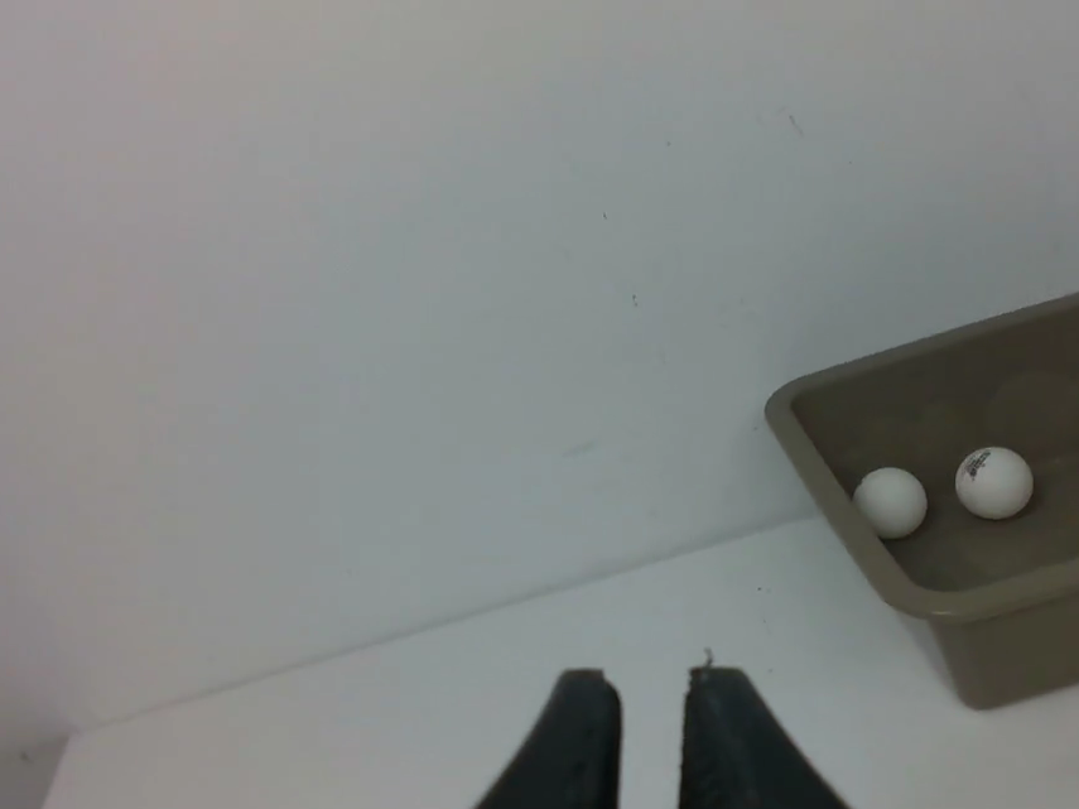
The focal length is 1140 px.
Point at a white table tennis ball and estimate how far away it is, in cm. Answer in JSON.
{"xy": [995, 475], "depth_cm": 61.3}
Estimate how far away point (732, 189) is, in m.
0.581
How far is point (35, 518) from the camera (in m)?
0.599
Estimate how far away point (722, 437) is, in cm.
65.1
